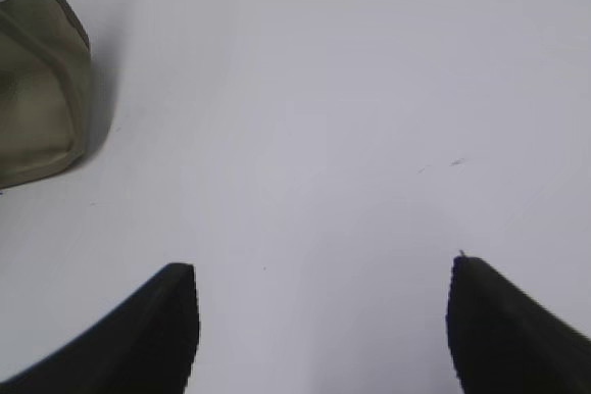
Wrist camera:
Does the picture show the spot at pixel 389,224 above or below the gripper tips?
The spot at pixel 389,224 appears above the gripper tips in the picture.
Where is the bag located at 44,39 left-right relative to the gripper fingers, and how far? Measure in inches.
Taken left-right from the claw, the bag located at 44,39 is located 7.2 inches left.
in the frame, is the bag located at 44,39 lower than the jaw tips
No.
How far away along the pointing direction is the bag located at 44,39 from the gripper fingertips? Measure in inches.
Projected onto the approach axis, the distance from the fingertips to the bag located at 44,39 comes to 10.1 inches.
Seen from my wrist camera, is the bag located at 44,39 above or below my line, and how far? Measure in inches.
The vertical component of the bag located at 44,39's offset from the gripper axis, in the wrist image, is 1.2 inches up.
